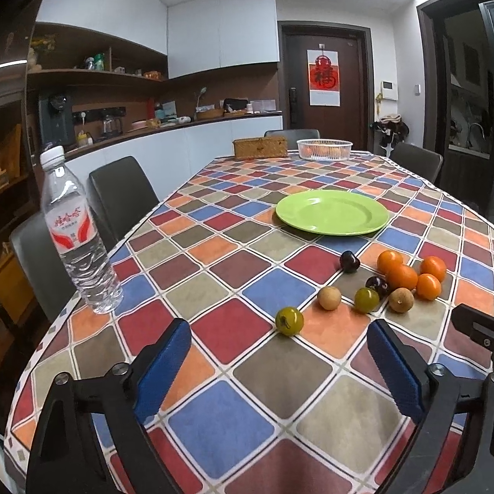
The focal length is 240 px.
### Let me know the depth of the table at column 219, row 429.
14.7 cm

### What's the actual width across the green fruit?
2.8 cm

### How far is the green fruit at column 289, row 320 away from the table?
12.0 cm

